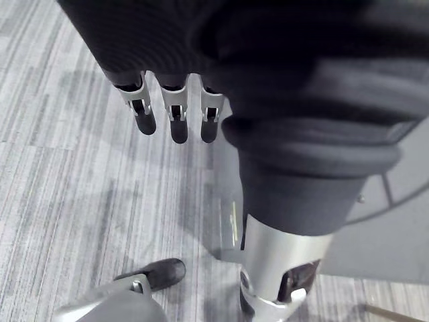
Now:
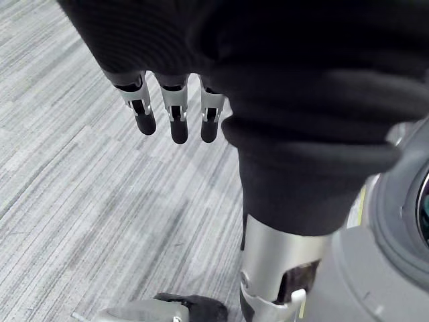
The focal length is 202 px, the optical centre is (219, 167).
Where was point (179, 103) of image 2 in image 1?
on the gripper
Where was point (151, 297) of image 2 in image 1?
[108, 283]
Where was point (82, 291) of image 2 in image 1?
[33, 308]
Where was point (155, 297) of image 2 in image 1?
[113, 281]
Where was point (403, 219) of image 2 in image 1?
hidden
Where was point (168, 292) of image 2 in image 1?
[124, 272]
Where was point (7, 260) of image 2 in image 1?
out of view
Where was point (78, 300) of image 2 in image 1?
[32, 319]
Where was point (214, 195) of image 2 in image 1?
[140, 168]
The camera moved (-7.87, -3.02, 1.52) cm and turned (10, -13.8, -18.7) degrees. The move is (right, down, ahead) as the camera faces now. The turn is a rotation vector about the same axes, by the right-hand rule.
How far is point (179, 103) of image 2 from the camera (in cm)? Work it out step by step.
Same point in image 1: it moves with the camera, so can't triangulate
Depth ≈ 15.4 cm
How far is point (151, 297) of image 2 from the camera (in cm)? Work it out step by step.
Same point in image 1: (108, 283)
Lens distortion: small
Corrected for the turn = (108, 283) rotated by (-10, 13.8, 18.7) degrees = (122, 281)
Parallax in x = 122 - 151 = -29 px
Pixels from centre = 122 - 219 = -97 px
Depth = (focal length × move right - pixels from centre × move ahead) / parallax = (202 × (-7.87) - (-97) × 1.52) / (-29) = (-1589.74 - (-147.44)) / (-29) = -1442.3 / (-29) = 49.7 cm
